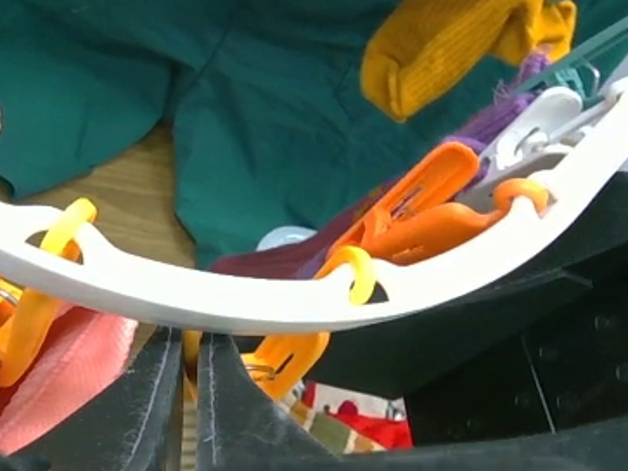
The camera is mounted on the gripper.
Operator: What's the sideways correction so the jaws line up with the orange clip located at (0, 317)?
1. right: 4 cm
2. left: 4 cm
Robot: 2
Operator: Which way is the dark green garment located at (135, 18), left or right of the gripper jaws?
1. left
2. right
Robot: 1
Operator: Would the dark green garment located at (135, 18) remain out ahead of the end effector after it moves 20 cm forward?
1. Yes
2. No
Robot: 1
